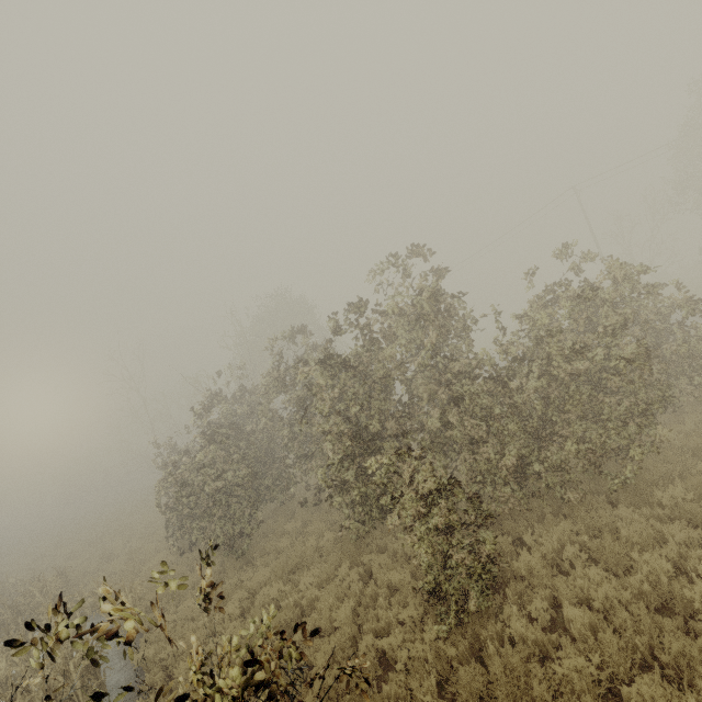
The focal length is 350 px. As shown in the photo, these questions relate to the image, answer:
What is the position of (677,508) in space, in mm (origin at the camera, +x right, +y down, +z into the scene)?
(6573, 3171, 7070)

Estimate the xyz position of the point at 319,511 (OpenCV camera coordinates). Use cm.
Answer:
(-126, 646, 1410)

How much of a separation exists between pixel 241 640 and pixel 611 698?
675 centimetres

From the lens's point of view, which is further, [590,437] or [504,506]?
[590,437]

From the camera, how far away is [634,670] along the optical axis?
454 cm

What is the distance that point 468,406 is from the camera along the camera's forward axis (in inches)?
337

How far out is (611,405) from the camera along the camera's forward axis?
806 cm

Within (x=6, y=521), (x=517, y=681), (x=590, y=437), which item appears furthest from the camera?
(x=6, y=521)

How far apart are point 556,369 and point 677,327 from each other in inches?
181

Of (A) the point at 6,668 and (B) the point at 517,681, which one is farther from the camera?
(A) the point at 6,668

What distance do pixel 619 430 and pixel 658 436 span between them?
672mm

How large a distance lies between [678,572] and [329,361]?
7959 mm

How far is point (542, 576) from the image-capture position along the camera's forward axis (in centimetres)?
647

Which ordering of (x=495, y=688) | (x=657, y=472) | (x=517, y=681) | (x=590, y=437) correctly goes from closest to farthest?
1. (x=517, y=681)
2. (x=495, y=688)
3. (x=657, y=472)
4. (x=590, y=437)

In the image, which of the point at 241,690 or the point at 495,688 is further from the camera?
the point at 495,688

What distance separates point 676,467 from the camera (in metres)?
7.90

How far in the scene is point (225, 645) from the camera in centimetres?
262

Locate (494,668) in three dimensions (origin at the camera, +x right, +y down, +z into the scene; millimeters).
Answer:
(1977, 4386, 4848)

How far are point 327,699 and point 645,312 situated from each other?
12.5 metres

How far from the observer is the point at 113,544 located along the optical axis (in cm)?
2030

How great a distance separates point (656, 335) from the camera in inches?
408

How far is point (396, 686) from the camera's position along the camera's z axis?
18.0 ft
